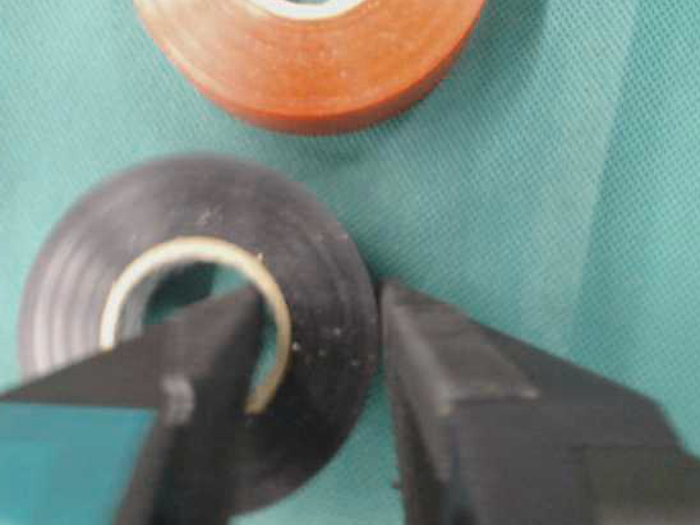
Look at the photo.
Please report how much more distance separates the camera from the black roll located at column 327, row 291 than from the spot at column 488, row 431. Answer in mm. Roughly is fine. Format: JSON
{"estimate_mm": 68}
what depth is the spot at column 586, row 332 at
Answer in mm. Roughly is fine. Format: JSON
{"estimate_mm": 174}
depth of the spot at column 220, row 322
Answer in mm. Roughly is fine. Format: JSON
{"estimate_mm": 126}
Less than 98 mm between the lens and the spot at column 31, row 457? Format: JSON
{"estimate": true}
